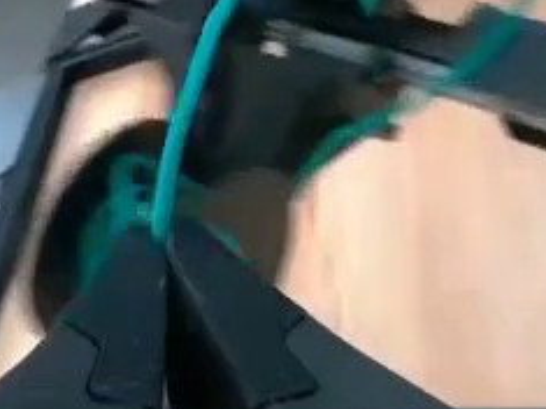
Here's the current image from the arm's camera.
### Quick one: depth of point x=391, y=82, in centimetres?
20.6 centimetres or so.

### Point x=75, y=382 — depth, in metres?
0.061 metres.

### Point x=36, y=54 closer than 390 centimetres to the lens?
yes

